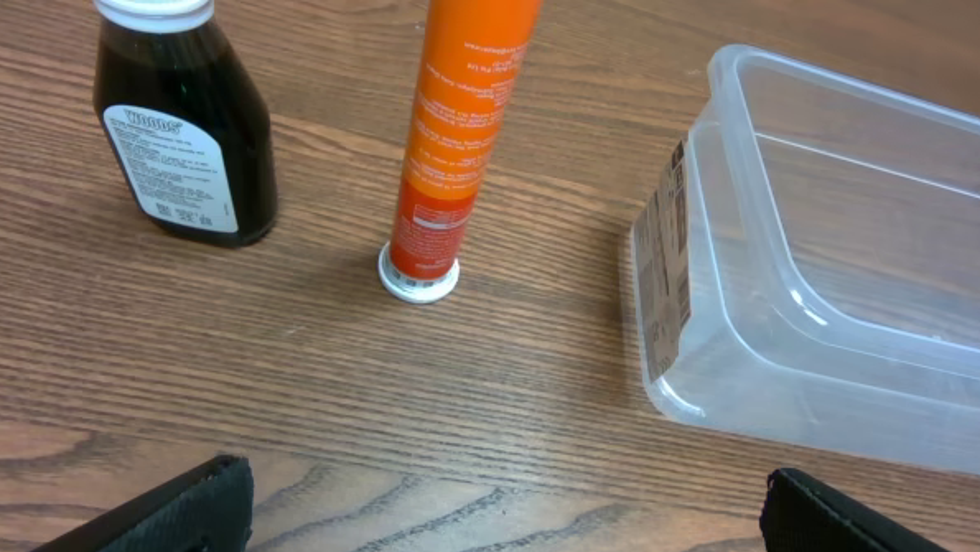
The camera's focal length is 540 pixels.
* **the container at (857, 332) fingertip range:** 11.1cm.
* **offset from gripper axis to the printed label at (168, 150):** 10.8cm to the left and 4.0cm up.
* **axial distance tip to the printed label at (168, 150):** 10.3cm.
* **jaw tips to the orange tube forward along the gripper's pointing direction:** 7.3cm.
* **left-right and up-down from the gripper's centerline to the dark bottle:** 9.6cm to the left and 5.4cm up.
